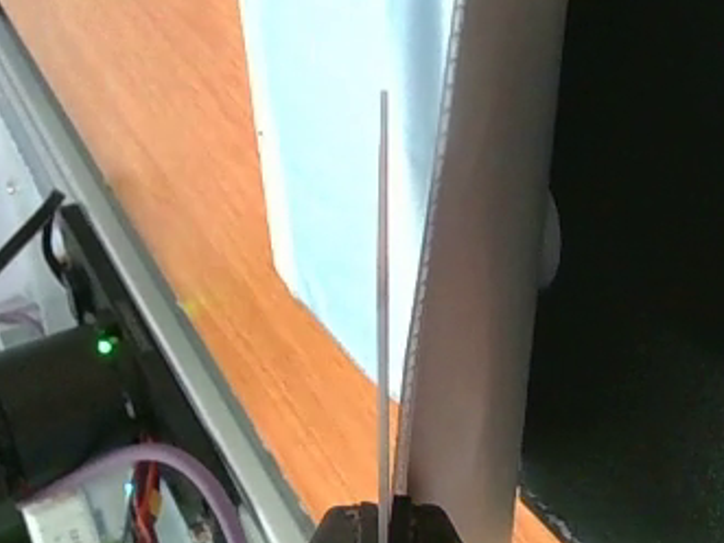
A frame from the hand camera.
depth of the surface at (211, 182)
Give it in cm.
Approximately 26.1 cm
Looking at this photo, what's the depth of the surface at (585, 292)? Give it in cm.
Approximately 12.0 cm
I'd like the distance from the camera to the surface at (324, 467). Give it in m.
Approximately 0.251 m
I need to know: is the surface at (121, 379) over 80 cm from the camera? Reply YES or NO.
NO
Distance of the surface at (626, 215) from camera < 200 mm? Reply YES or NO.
YES
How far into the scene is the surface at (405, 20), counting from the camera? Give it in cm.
Approximately 12.4 cm
